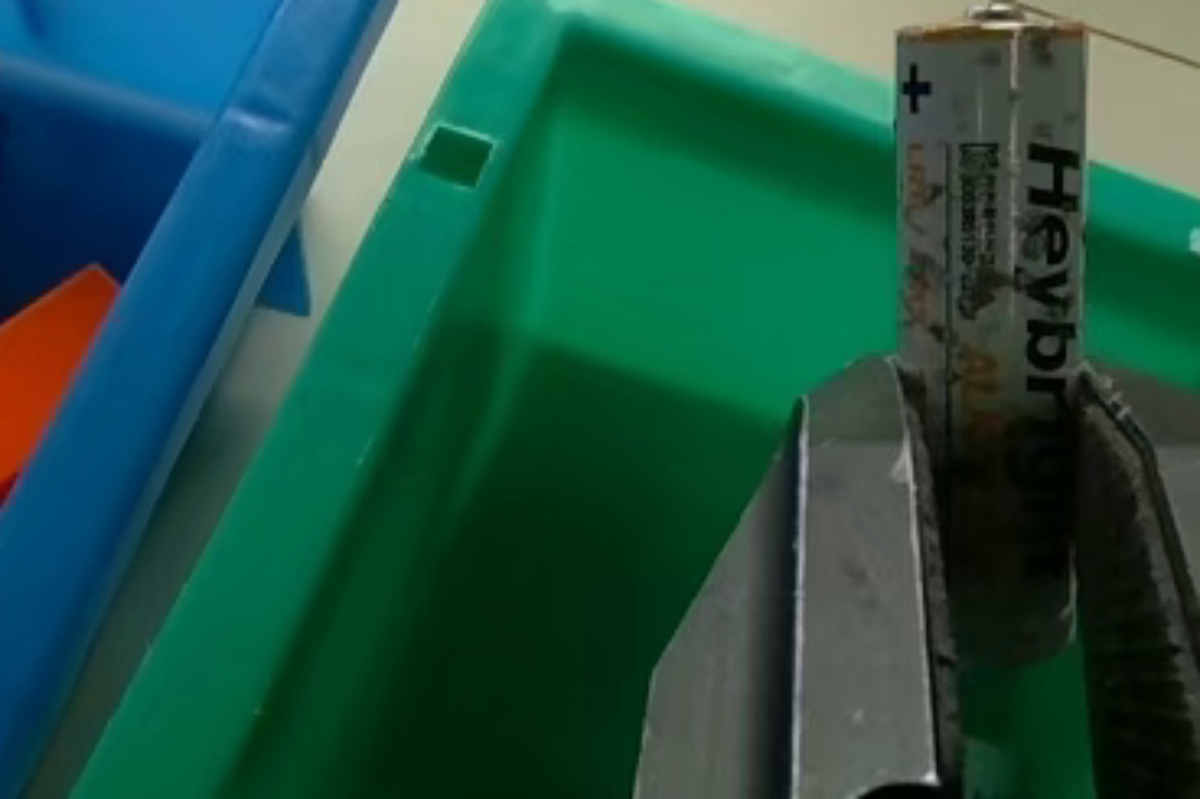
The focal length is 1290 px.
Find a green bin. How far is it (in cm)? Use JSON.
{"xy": [578, 331], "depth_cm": 22.1}
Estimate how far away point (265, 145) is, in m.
0.155
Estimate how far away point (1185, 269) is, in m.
0.182
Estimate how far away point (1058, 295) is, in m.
0.090
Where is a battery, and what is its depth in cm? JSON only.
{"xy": [992, 86], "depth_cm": 9.0}
